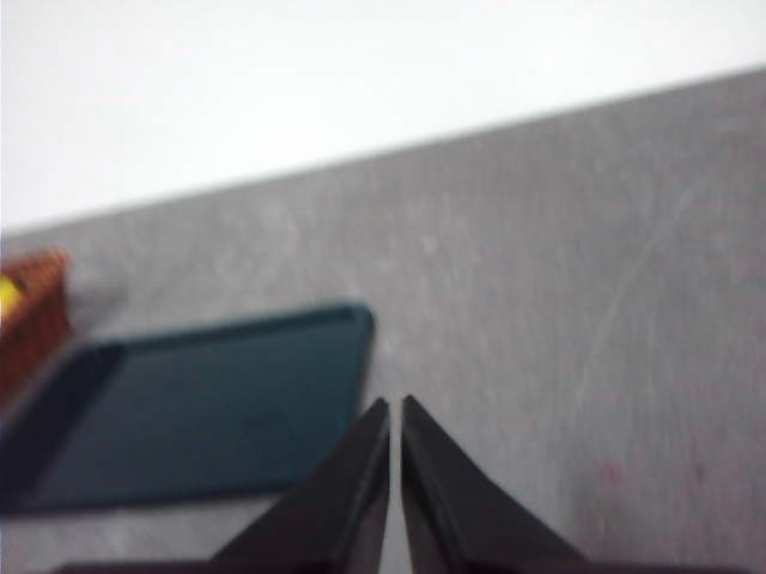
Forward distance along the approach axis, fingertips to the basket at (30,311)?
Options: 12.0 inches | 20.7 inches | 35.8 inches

12.0 inches

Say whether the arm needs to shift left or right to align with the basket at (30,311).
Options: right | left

left

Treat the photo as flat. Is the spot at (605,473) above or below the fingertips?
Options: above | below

below

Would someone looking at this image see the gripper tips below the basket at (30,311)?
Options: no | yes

yes

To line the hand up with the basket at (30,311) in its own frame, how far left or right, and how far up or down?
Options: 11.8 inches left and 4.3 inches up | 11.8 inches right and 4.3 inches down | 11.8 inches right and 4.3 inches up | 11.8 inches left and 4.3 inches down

11.8 inches left and 4.3 inches down

